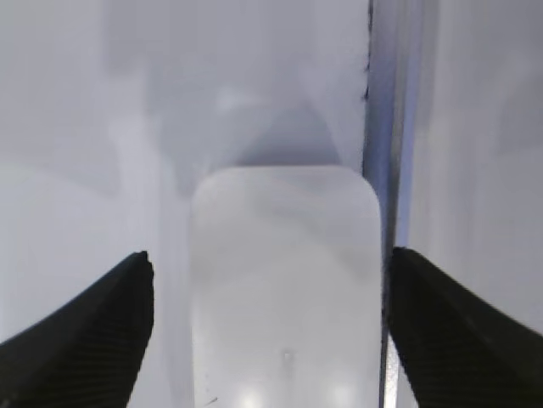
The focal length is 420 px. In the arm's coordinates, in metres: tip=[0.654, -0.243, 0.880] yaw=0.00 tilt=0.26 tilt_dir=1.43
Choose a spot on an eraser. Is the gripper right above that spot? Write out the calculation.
Eraser: at (283, 289)
Where the gripper would land: (266, 255)
Offset right in the picture: about 0.006 m
Offset up in the picture: about -0.012 m
Picture right, in the arm's axes = (cos(yaw), sin(yaw)) = (cos(0.00), sin(0.00)) = (1.000, 0.000)
Picture up, in the arm's axes = (-sin(yaw), cos(yaw)) = (0.000, 1.000)
Move = offset right * picture right + offset up * picture up = 0.006 * (1.000, 0.000) + (-0.012) * (0.000, 1.000) = (0.006, -0.012) m
New position = tip + move = (0.654, -0.243) + (0.006, -0.012) = (0.660, -0.255) m
Distance to move = sqrt(0.006^2 + (-0.012)^2) = 0.013 m
Lined up (within 0.02 m)? 0.013 < 0.02, so yes
